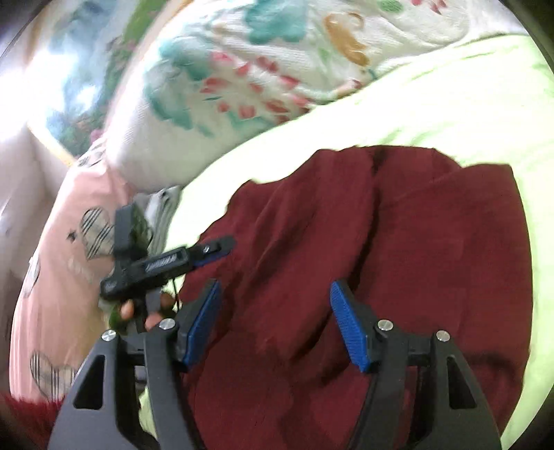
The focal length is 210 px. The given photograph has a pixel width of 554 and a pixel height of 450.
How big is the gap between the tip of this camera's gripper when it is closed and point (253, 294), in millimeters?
105

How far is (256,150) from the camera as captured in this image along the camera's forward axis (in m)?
0.432

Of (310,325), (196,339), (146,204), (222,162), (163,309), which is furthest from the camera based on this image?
(146,204)

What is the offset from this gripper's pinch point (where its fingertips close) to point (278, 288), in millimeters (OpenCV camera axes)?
(2, 26, 83)

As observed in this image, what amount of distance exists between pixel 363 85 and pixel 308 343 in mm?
420

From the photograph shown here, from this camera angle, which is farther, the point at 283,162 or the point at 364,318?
the point at 283,162

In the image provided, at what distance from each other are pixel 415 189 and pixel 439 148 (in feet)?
0.222

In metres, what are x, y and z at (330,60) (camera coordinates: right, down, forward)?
(0.103, -0.312, 0.294)

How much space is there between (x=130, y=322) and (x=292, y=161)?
1.104 feet

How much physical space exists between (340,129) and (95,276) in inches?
32.70

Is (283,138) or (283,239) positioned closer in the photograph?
(283,239)

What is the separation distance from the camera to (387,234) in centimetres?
18.0

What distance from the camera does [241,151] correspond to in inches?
18.43

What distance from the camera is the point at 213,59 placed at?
310 millimetres

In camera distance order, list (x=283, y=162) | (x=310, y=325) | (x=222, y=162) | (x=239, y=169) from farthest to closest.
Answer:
(x=222, y=162) → (x=239, y=169) → (x=283, y=162) → (x=310, y=325)

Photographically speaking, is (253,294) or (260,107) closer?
(253,294)

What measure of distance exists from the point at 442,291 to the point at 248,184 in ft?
1.053

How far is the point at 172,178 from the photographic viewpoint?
615 mm

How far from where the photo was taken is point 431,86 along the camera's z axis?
198 millimetres

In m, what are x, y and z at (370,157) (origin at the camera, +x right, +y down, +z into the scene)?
(0.114, -0.085, 0.227)

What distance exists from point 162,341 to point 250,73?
436 millimetres

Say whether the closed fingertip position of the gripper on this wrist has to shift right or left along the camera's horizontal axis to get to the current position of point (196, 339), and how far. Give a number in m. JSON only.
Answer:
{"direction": "left", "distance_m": 0.032}

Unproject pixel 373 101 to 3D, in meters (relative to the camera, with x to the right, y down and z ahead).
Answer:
(0.168, -0.216, 0.288)

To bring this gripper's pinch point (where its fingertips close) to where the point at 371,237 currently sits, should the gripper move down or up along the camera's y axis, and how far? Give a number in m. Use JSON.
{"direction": "up", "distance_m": 0.028}

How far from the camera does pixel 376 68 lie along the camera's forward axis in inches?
10.87

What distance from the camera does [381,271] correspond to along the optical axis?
16.8 centimetres

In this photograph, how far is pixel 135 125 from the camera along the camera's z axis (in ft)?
1.493
